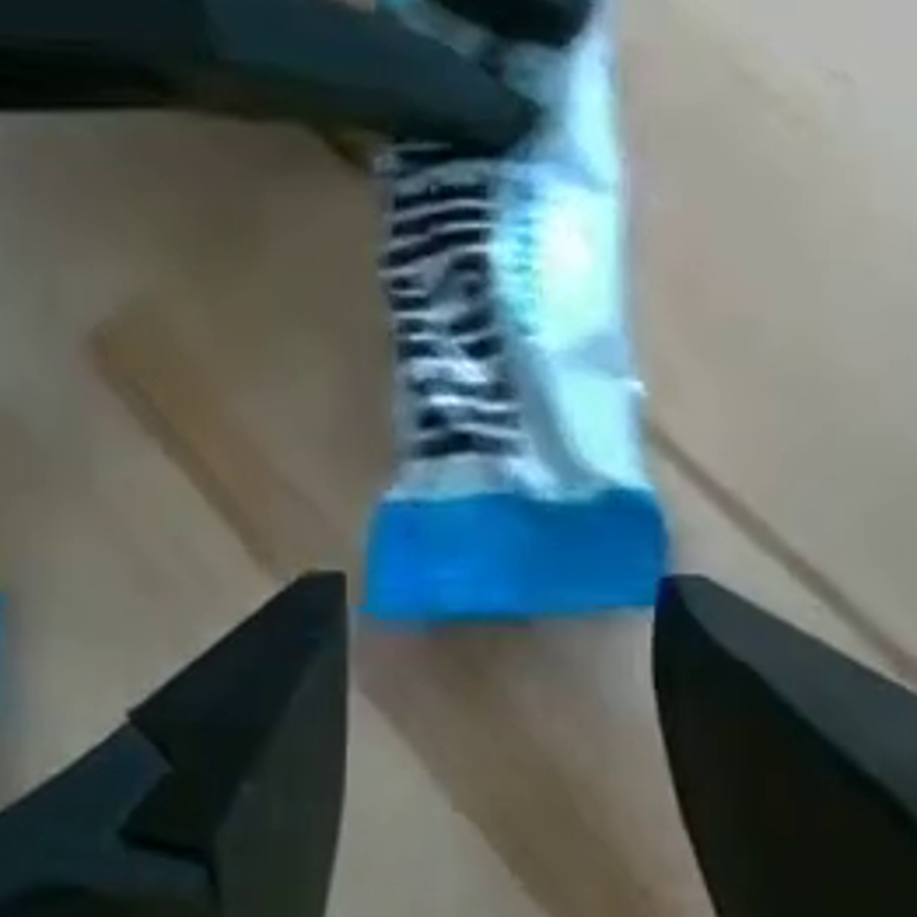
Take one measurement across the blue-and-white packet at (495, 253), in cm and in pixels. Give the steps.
Real size ~ 2.8 cm
Edge pixels: (383, 253), (621, 253)
Size in the image = 621 - 383 = 238 px
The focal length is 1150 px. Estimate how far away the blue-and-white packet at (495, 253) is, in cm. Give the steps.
Depth = focal length * real size / size in the image = 1150 * 2.8 / 238 = 13.5 cm
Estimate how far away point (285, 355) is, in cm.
14.7
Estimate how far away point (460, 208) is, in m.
0.136
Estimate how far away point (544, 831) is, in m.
0.122
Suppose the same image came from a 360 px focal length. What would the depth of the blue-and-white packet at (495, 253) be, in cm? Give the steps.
Depth = focal length * real size / size in the image = 360 * 2.8 / 238 = 4.2 cm
